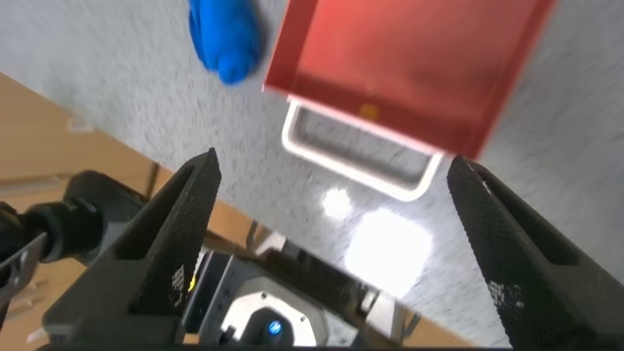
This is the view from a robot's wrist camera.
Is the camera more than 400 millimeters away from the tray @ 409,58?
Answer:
No
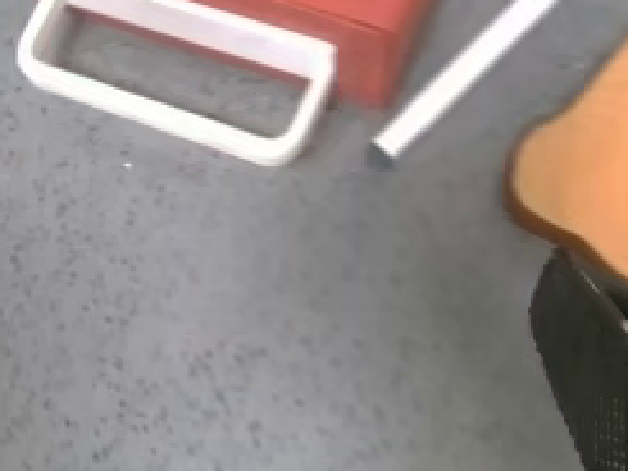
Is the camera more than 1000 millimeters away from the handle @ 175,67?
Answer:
No
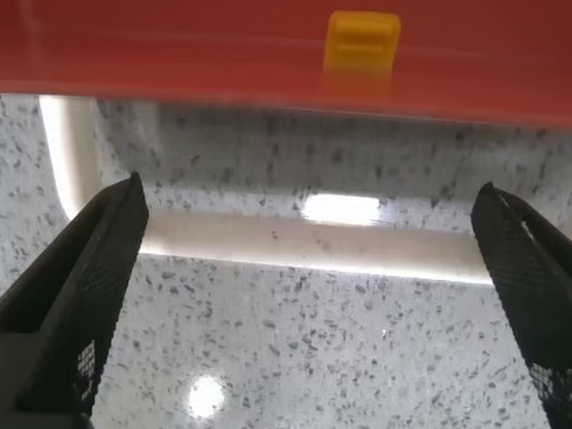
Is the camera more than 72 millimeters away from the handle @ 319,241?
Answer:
Yes
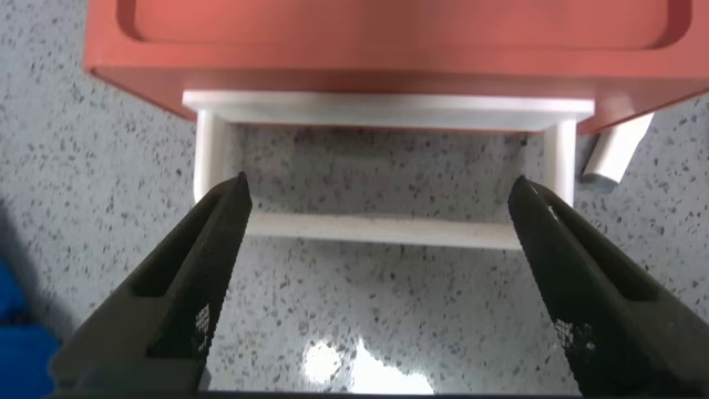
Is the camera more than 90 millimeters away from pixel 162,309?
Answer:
No
